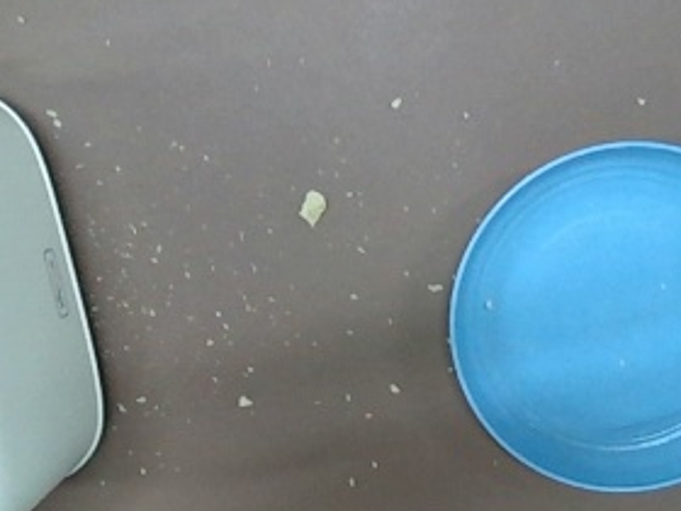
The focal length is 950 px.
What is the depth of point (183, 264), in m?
0.547
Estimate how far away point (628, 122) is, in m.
0.529
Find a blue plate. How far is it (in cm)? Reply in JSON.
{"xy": [631, 312], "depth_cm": 54.0}
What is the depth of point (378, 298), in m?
0.547
